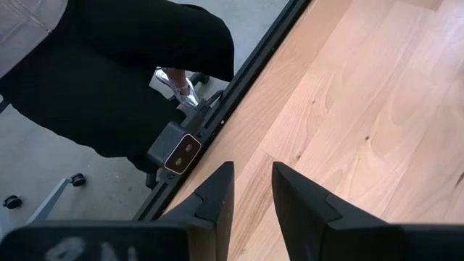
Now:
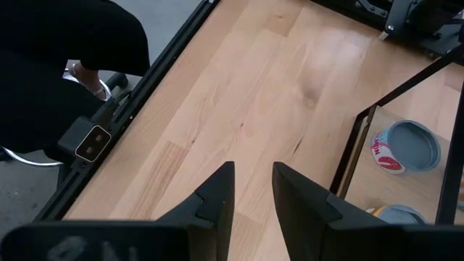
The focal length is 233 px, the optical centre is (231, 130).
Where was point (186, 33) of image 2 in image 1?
[289, 18]
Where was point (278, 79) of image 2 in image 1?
[424, 72]
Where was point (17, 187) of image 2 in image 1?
[116, 172]
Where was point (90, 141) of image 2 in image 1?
[180, 152]
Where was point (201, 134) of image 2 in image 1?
[309, 147]
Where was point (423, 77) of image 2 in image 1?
out of view
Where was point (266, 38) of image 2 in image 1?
[402, 14]
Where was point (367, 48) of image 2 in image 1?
out of view
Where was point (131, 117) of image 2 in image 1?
[222, 121]
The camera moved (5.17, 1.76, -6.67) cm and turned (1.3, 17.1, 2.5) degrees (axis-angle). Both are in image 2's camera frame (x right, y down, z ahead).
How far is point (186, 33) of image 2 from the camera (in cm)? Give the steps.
Match in image 1: (289, 18)
Lens distortion: small
With the camera's turn undone = (289, 18) rotated by (-1.3, -17.1, -2.5) degrees = (213, 26)
Parallax in x = 213 - 186 = 27 px
Pixels from centre = 213 - 231 = -18 px
Depth = (focal length * move right - pixels from centre * move ahead) / parallax = (233 * 5.17 - (-18) * (-6.67)) / 27 = (1204.61 - 120.06) / 27 = 1084.55 / 27 = 40.2 cm
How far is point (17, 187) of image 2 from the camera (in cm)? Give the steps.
Match in image 1: (116, 172)
Lens distortion: small
With the camera's turn undone = (116, 172) rotated by (-1.3, -17.1, -2.5) degrees = (13, 196)
Parallax in y = 196 - 187 = 9 px, too small to triangulate
Depth by eye ≈ 95.3 cm
